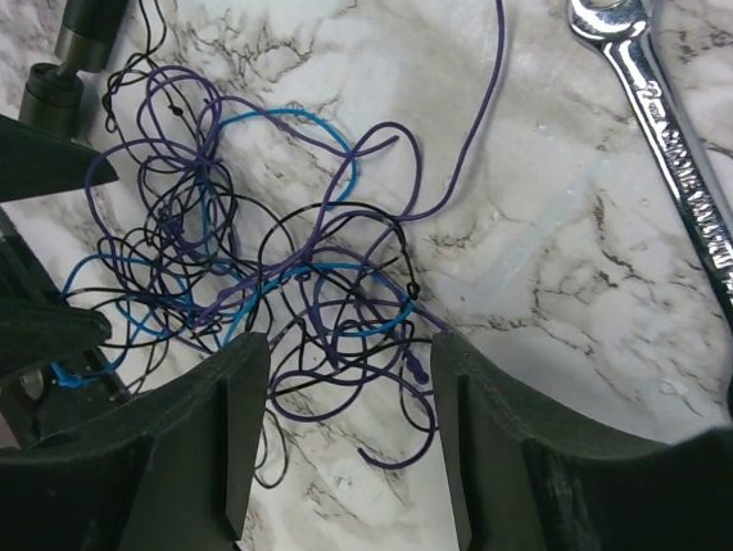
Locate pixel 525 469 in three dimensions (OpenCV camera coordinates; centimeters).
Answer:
(2.1, 2.5, 6.5)

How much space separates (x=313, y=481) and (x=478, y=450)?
0.524 feet

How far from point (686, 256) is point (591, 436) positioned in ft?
0.329

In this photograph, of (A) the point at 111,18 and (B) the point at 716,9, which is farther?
(A) the point at 111,18

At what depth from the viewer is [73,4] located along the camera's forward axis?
25.3cm

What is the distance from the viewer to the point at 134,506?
66 mm

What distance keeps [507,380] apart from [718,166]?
0.311 feet

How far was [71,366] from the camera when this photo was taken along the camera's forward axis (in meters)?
0.332

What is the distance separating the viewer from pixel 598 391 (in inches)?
6.40

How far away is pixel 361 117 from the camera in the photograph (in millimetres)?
198

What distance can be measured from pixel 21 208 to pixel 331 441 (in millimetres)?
287

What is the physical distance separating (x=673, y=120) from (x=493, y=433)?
11.3cm

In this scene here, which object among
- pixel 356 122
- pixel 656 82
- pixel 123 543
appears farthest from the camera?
pixel 356 122

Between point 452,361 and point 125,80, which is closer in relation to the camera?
point 452,361

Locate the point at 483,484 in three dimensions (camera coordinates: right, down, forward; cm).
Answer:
(2.1, 3.8, 9.0)

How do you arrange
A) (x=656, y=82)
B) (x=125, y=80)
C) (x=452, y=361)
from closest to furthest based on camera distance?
(x=452, y=361)
(x=656, y=82)
(x=125, y=80)

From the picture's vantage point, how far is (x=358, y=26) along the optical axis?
194mm

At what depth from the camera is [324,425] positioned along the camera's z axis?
226mm

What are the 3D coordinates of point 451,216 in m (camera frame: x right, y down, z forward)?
(0.031, -0.021, 0.183)

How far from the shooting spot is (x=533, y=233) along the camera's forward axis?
168 mm

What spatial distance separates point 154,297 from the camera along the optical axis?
261mm

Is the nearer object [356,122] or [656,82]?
[656,82]

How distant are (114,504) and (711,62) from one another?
0.171m
